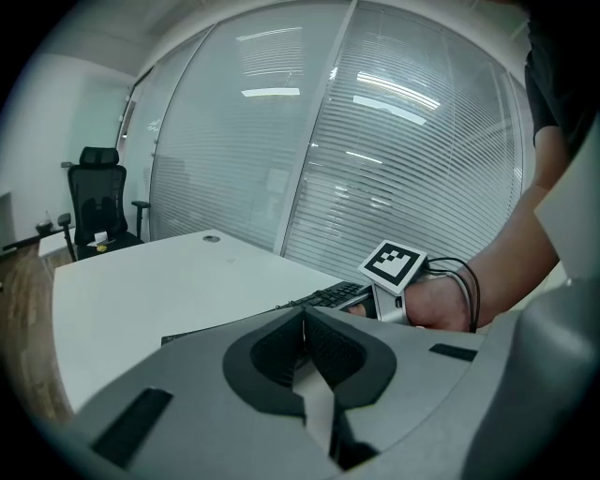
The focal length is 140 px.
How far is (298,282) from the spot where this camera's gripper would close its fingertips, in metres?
0.29

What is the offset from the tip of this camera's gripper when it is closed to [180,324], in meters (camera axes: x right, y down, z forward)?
(-0.204, 0.085, 0.059)

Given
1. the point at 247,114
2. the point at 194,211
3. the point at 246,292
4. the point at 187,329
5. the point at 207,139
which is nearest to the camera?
the point at 187,329

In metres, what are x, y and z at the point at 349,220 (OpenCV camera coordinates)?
(0.161, -0.065, 0.452)

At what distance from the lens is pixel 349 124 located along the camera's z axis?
37.8 cm

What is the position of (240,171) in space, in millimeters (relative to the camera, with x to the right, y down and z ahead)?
(-239, -276, 505)

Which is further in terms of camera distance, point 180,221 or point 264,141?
point 180,221

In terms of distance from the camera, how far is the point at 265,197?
1.657 feet

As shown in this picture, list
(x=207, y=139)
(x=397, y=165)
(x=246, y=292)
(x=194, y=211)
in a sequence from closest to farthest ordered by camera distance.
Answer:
1. (x=246, y=292)
2. (x=397, y=165)
3. (x=207, y=139)
4. (x=194, y=211)

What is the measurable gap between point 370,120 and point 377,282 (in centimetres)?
51.8

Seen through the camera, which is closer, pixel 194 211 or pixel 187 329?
pixel 187 329

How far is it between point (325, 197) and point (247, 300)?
0.38m

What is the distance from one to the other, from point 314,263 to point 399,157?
1.543ft

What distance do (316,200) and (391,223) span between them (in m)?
0.26

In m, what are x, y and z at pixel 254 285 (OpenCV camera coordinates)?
(-0.114, 0.111, 0.331)

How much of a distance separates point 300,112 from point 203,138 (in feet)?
1.55

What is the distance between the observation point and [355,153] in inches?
15.70

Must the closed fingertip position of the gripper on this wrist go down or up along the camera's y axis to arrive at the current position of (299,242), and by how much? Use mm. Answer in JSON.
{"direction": "up", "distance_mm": 47}

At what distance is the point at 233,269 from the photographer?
36.7 centimetres

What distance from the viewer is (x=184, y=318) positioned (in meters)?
0.18

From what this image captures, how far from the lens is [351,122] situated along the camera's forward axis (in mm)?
376

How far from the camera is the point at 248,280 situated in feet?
1.12

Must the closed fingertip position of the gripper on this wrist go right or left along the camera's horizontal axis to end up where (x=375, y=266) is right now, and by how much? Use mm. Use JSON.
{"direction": "right", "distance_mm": 83}

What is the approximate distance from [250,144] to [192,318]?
577 millimetres

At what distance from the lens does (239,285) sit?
12.35 inches

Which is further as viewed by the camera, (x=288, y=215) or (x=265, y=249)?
(x=265, y=249)

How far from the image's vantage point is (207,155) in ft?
1.72
